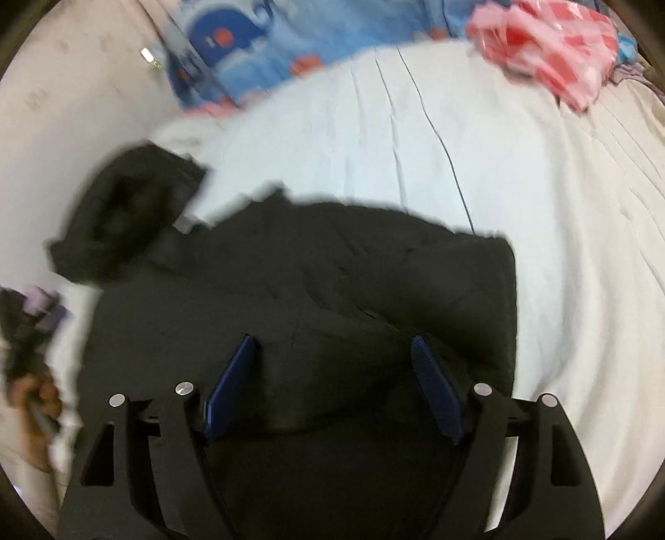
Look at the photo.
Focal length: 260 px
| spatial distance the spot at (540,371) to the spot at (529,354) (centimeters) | 1.6 |
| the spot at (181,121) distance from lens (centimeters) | 74.4 |
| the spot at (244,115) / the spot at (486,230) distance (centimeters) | 85.4 |
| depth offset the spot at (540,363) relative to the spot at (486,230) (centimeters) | -6.6 |
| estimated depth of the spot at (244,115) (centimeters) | 72.9 |
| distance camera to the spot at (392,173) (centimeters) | 27.8 |
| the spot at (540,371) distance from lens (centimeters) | 11.9 |
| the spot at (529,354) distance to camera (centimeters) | 12.9 |
